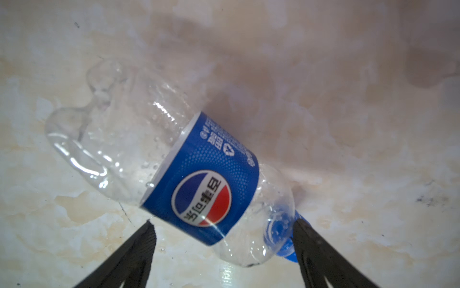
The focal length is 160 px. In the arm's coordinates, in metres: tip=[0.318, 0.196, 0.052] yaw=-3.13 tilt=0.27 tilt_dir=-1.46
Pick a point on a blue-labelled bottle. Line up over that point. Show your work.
Blue-labelled bottle: at (165, 167)
Where the gripper would land: (221, 228)
Offset right in the image ≈ -0.023 m
Offset up in the image ≈ 0.042 m
Image right, in the arm's axes = (cos(yaw), sin(yaw)) = (cos(-3.13), sin(-3.13)) = (-1.000, -0.012)
Image up, in the arm's axes = (-sin(yaw), cos(yaw)) = (0.012, -1.000)
Move = offset right × image right + offset up × image up = -0.023 × (-1.000, -0.012) + 0.042 × (0.012, -1.000) = (0.024, -0.042) m
Target = tip + move = (0.318, 0.196) + (0.024, -0.042) = (0.342, 0.154) m
Length of the move = √(0.024² + (-0.042)²) = 0.048 m
Lined up already (within 0.02 m)? 0.048 ≥ 0.02, so no
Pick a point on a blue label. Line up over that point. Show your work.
Blue label: at (200, 197)
Where the gripper would land: (221, 228)
Offset right in the image ≈ -0.009 m
Offset up in the image ≈ 0.029 m
Image right, in the arm's axes = (cos(yaw), sin(yaw)) = (cos(-3.13), sin(-3.13)) = (-1.000, -0.012)
Image up, in the arm's axes = (-sin(yaw), cos(yaw)) = (0.012, -1.000)
Move = offset right × image right + offset up × image up = -0.009 × (-1.000, -0.012) + 0.029 × (0.012, -1.000) = (0.009, -0.029) m
Target = tip + move = (0.318, 0.196) + (0.009, -0.029) = (0.327, 0.167) m
Length of the move = √(0.009² + (-0.029)²) = 0.030 m
Lined up already (within 0.02 m)? 0.030 ≥ 0.02, so no
